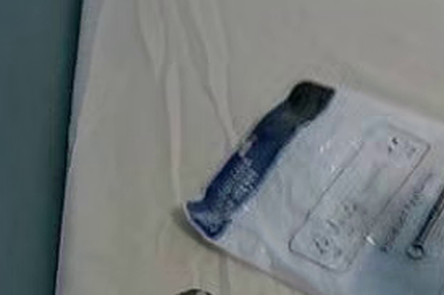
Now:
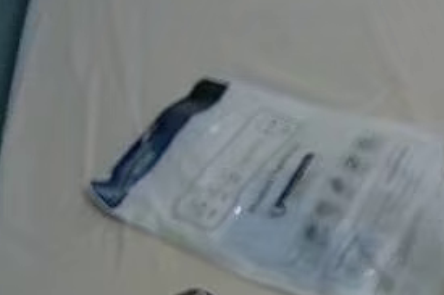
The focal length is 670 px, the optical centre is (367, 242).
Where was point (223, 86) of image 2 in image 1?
[328, 91]
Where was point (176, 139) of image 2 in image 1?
[282, 156]
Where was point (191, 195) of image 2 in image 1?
[309, 228]
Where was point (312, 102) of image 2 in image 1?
[440, 118]
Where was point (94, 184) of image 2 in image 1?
[187, 206]
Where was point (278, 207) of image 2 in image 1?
[416, 249]
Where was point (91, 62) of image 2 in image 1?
[166, 51]
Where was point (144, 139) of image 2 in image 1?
[241, 153]
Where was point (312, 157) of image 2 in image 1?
out of view
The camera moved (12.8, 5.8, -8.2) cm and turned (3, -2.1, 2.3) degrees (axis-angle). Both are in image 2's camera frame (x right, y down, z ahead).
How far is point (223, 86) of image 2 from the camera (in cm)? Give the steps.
In image 1: (328, 91)
Lens distortion: small
With the camera's turn undone = (328, 91) rotated by (-3, 2.1, -2.3) degrees = (348, 129)
Disparity in x = 348 - 223 = 125 px
Pixels from centre = 348 - 367 = -19 px
Depth = (focal length × move right - pixels from centre × move ahead) / disparity = (670 × 12.8 - (-19) × (-8.2)) / 125 = (8576 - 155.8) / 125 = 8420.2 / 125 = 67.4 cm
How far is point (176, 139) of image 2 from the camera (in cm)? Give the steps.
In image 1: (282, 156)
Lens distortion: small
With the camera's turn undone = (282, 156) rotated by (-3, 2.1, -2.3) degrees = (305, 195)
Disparity in x = 305 - 176 = 129 px
Pixels from centre = 305 - 367 = -62 px
Depth = (focal length × move right - pixels from centre × move ahead) / disparity = (670 × 12.8 - (-62) × (-8.2)) / 129 = (8576 - 508.4) / 129 = 8067.6 / 129 = 62.5 cm
